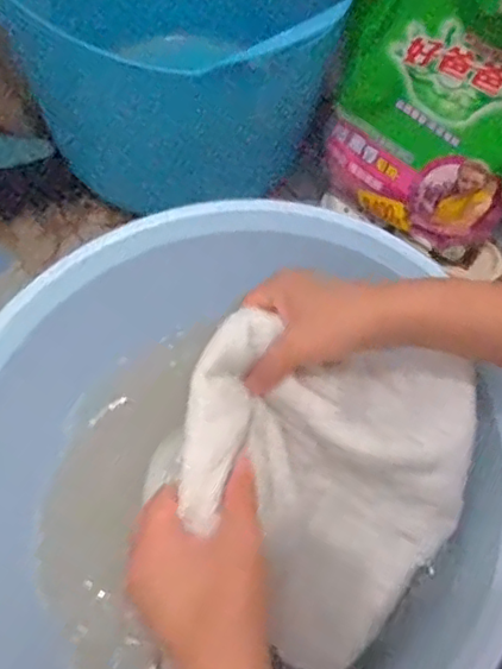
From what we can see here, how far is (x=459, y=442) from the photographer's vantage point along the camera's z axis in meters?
0.471

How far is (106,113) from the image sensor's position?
884 millimetres

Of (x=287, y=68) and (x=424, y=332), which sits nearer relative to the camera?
(x=424, y=332)

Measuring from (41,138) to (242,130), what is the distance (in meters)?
0.256

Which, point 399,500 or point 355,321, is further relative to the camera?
point 399,500

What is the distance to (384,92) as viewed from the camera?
2.395 ft

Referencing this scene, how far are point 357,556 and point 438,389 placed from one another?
12.7 centimetres

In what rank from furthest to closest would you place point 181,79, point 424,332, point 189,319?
point 181,79 → point 189,319 → point 424,332

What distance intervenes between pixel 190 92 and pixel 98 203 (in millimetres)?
207

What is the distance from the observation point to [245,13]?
75.9cm

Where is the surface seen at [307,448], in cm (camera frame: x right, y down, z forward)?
(4.0, 7.4, 48.7)

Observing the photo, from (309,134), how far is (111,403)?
406mm

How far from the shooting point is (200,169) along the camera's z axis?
0.911 m

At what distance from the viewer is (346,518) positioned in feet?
1.641

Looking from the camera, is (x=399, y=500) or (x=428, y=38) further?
(x=428, y=38)

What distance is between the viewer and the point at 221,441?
0.425 metres

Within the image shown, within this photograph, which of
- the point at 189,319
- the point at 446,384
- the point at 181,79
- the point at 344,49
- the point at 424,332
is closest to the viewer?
the point at 424,332

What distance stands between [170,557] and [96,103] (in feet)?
2.145

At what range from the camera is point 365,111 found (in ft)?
2.485

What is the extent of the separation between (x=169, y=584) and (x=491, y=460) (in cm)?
23.0

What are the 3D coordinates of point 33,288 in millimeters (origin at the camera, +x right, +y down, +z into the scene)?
(-167, -40, 582)

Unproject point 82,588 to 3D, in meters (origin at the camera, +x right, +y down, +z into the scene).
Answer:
(-0.119, 0.181, 0.579)

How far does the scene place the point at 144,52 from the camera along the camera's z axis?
0.834 meters
